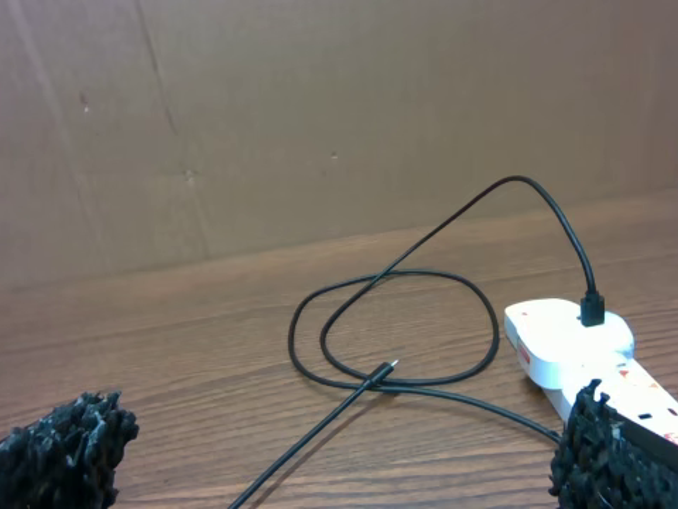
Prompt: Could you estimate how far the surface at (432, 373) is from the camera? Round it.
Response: Around 37cm.

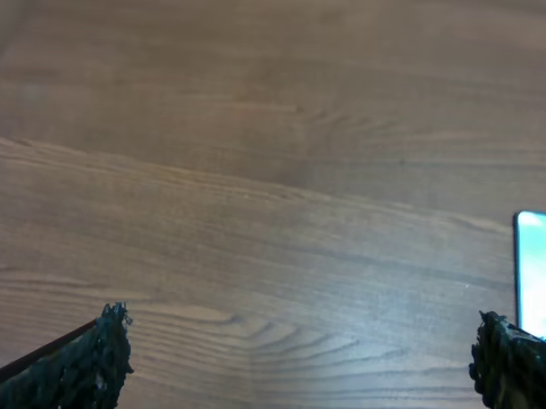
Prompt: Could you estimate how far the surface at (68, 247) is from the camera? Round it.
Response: Around 46cm.

